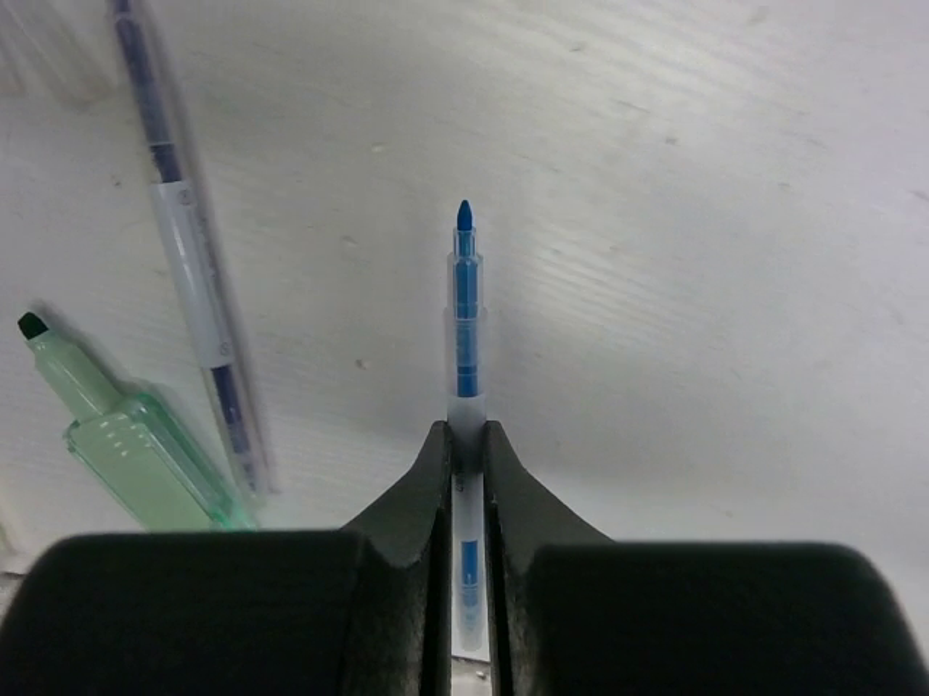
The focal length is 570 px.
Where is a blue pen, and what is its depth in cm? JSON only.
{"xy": [182, 221], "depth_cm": 13.7}
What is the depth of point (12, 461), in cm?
16.8
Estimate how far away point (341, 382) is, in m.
0.164
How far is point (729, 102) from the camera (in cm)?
13.8
